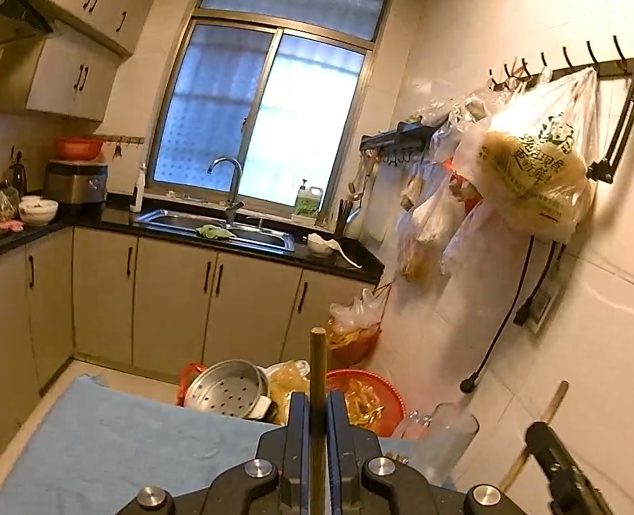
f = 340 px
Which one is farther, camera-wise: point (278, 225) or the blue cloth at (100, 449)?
point (278, 225)
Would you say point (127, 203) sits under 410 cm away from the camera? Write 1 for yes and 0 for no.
1
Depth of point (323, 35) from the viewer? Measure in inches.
about 70.1 in
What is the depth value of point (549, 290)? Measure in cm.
about 53.7 cm
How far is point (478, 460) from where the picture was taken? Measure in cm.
about 57.4 cm
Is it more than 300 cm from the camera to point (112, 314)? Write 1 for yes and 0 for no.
0
